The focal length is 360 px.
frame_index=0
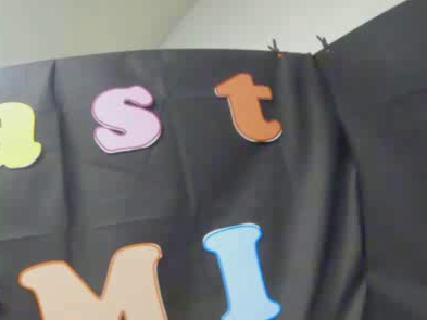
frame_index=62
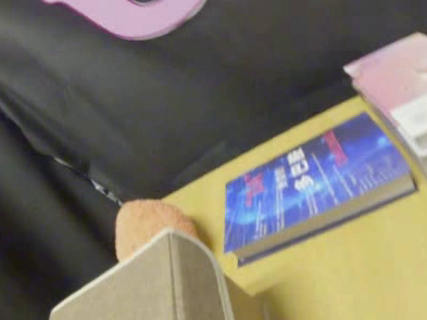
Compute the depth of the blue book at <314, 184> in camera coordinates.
The depth is 46 centimetres.
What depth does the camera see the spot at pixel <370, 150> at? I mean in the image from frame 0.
Depth: 102 centimetres.
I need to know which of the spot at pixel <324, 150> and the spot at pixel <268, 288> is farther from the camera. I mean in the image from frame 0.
the spot at pixel <324, 150>
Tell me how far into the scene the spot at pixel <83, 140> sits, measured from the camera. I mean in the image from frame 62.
86 centimetres from the camera.
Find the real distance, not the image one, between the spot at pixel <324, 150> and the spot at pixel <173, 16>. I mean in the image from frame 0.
I get 233 centimetres.
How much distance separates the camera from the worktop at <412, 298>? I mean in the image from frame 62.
It's roughly 28 centimetres from the lens.
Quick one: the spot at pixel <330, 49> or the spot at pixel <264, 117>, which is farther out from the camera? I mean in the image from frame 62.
The spot at pixel <264, 117>.
